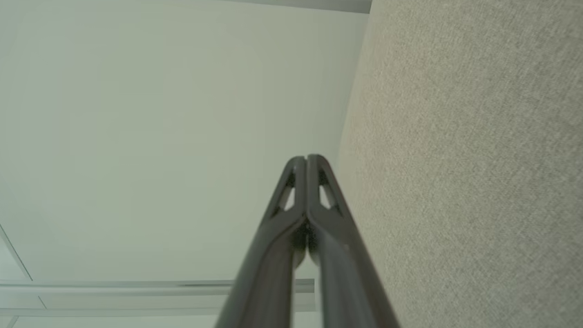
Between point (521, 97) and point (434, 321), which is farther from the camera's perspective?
point (434, 321)

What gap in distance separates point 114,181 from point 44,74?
32.1 cm

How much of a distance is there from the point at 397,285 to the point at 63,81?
81.6cm

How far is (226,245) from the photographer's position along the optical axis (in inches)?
43.85

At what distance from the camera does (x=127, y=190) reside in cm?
95.5

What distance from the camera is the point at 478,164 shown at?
195mm

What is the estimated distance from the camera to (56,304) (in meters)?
1.162

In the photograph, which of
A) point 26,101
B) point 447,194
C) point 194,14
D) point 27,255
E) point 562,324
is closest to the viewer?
point 562,324

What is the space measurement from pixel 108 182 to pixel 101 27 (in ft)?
1.407

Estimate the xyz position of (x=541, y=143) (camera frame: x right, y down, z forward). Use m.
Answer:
(0.116, -0.009, 0.154)

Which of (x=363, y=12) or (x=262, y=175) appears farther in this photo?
(x=262, y=175)

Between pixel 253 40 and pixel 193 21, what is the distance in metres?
0.131

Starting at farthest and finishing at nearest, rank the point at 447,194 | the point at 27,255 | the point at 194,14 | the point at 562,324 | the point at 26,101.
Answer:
the point at 27,255, the point at 26,101, the point at 194,14, the point at 447,194, the point at 562,324

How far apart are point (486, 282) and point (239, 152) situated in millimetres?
763

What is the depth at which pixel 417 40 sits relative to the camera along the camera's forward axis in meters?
0.262

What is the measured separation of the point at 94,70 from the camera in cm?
74.7

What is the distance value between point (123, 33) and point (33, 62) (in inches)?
8.68

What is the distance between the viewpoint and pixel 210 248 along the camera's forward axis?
1.114 m

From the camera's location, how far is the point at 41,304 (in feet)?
3.811

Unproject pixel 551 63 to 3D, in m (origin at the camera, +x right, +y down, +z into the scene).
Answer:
(0.117, -0.045, 0.146)

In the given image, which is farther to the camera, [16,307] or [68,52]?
[16,307]

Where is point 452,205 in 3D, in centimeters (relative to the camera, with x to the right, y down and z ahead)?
(10.4, 2.7, 22.0)

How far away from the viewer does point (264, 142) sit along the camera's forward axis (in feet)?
2.945
